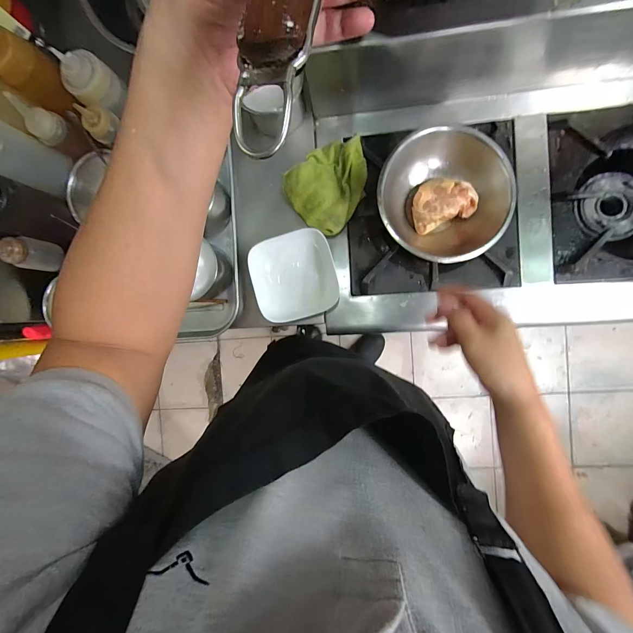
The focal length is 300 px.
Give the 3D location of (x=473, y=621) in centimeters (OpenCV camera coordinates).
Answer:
(7.7, 15.0, 14.9)

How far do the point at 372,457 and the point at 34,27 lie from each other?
78.9 cm

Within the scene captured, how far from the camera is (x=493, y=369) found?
0.32 m

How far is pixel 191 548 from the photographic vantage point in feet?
0.49

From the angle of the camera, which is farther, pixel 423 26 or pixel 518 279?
pixel 518 279

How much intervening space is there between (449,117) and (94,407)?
864mm

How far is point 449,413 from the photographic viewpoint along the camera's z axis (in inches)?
48.67

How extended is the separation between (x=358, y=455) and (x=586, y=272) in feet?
1.85

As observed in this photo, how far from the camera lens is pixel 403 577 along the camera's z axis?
0.501 ft

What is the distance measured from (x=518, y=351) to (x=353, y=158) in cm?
40.7

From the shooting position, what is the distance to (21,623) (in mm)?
112

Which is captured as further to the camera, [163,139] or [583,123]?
[583,123]

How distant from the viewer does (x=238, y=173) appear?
578mm

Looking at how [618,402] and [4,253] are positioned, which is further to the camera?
[618,402]

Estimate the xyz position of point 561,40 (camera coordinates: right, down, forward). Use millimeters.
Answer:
(408, -460, 507)

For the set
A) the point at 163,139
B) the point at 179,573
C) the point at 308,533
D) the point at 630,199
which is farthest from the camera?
the point at 630,199

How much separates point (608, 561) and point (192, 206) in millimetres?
475

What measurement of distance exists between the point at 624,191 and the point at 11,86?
3.326ft

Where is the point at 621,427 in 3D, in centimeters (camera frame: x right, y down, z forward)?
(123.3, 44.9, 122.9)

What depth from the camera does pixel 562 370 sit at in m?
1.23

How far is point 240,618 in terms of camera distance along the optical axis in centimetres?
12.3

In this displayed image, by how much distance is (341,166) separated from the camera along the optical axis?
54.9cm

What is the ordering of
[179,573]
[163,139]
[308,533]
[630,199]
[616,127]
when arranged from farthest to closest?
[630,199]
[616,127]
[163,139]
[308,533]
[179,573]
